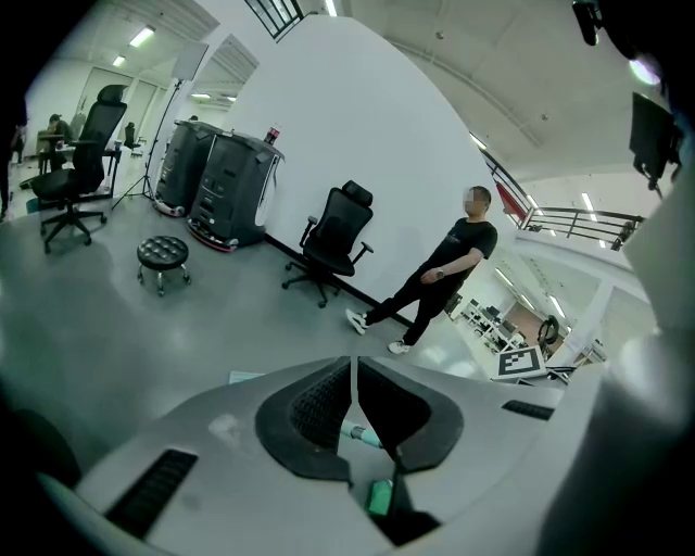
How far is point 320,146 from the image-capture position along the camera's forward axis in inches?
60.51

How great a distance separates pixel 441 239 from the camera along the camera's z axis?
178.9cm

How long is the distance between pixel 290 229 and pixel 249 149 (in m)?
1.029

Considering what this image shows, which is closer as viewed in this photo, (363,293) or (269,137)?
(269,137)

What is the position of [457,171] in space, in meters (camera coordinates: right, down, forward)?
(1.229, -1.237, 1.485)

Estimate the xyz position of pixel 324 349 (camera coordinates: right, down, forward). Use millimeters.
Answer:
(-200, 535, 1171)

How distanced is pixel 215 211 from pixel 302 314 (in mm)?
1269

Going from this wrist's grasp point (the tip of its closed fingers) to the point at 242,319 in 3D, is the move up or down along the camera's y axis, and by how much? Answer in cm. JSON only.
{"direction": "down", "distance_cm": 22.7}

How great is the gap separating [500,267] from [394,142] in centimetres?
563.0

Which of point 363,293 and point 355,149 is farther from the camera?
point 363,293

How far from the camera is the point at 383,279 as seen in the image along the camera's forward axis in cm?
203.7

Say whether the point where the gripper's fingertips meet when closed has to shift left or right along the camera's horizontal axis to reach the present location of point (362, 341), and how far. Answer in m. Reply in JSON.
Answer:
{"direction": "right", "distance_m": 0.100}

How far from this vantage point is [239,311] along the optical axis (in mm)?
1010

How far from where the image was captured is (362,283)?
208.9 centimetres

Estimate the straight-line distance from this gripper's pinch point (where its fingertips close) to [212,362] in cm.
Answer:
97.6

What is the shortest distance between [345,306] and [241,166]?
1727mm

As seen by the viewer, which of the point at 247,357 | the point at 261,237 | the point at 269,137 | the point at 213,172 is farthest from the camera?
the point at 261,237

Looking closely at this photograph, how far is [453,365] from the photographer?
2.125 meters

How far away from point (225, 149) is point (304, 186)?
0.921 metres

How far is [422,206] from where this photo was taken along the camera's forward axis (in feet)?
5.533

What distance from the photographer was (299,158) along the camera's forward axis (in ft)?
5.244

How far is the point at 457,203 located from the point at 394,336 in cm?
174.3

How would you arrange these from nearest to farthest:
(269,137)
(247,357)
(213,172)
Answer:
(247,357) → (213,172) → (269,137)

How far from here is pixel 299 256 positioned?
206.9cm

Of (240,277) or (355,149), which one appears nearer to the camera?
(240,277)

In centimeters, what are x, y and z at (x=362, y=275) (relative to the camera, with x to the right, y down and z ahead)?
(14.5, -3.9, 204.6)

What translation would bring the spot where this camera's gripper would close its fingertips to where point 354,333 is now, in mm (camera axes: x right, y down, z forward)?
(29, 478, 1407)
